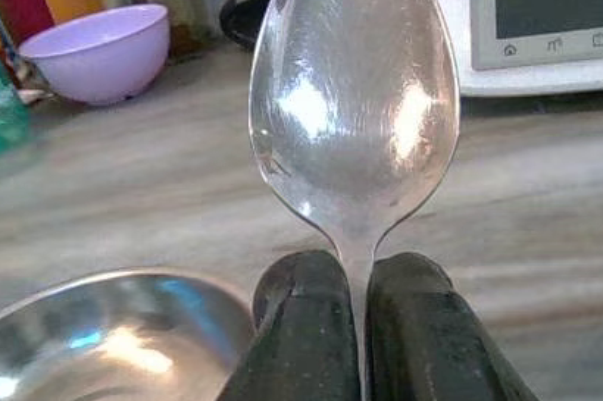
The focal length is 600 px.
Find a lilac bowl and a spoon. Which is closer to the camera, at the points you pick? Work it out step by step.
Lilac bowl: at (97, 59), depth ≈ 50.3 cm
Spoon: at (352, 81), depth ≈ 11.6 cm
Comparison: 11.6 < 50.3
Closer: spoon
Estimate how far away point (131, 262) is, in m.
0.33
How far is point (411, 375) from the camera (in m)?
0.07
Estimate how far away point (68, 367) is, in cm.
25.1
